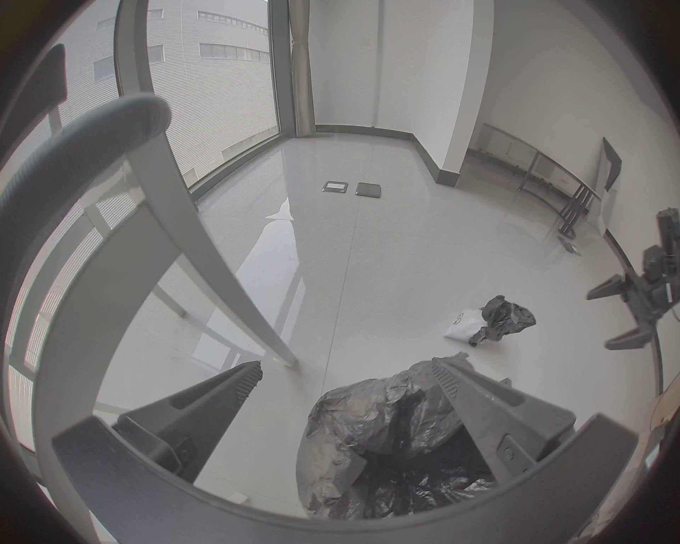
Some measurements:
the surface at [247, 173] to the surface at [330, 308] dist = 1095 mm
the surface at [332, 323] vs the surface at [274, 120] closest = the surface at [332, 323]
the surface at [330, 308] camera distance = 470 mm
